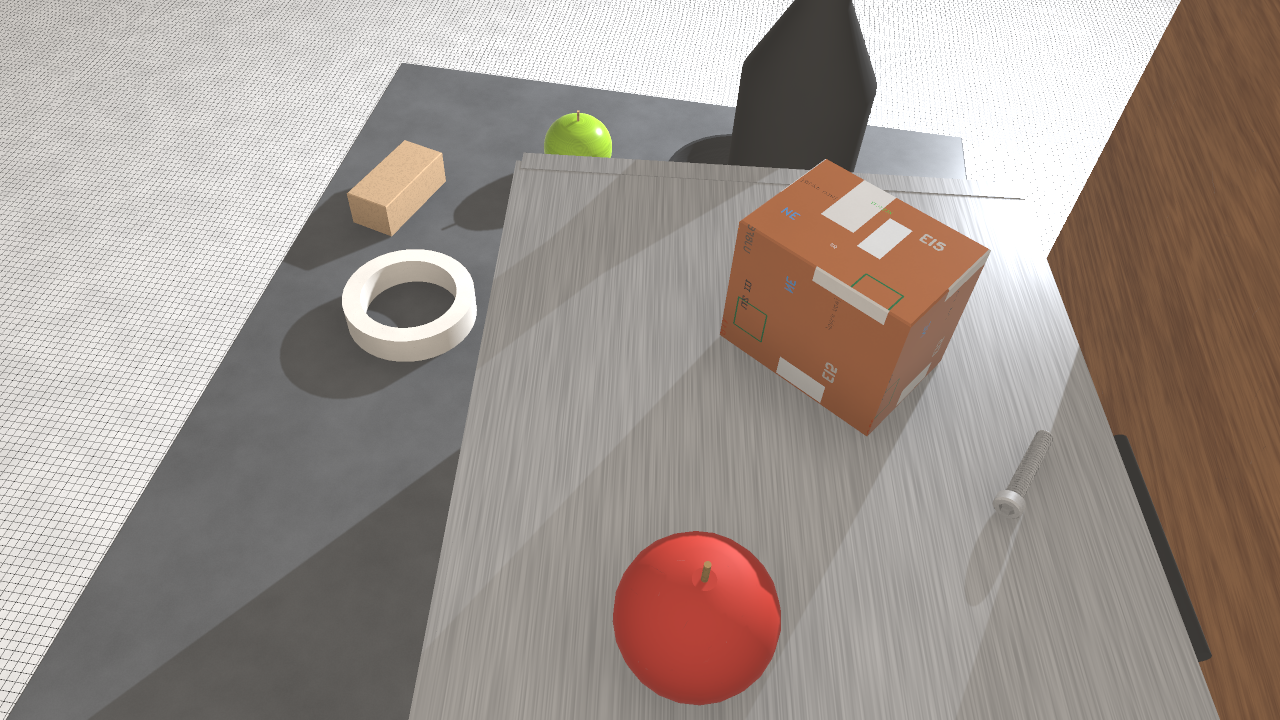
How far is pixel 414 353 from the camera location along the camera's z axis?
722mm

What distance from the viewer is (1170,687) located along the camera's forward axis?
350mm

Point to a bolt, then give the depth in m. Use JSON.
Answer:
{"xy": [1023, 477], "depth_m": 0.399}

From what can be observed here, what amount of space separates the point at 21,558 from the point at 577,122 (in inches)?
42.11

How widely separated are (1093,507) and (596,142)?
568mm

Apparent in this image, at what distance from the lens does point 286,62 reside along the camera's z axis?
216.2 cm

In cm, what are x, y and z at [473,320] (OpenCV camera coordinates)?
(-13.6, -3.2, 75.4)

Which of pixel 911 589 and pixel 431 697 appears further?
pixel 911 589

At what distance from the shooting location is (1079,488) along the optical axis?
1.338 feet

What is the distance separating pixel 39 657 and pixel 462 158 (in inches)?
36.09

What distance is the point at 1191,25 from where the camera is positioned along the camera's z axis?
0.812m

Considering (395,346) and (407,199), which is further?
(407,199)

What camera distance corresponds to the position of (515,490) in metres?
0.392

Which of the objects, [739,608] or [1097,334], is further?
[1097,334]

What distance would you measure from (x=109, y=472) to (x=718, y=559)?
138.6 centimetres

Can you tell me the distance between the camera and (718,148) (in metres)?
0.864

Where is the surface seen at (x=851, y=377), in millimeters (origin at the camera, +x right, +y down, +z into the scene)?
(93, 8, 405)

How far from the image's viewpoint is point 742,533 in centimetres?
38.4
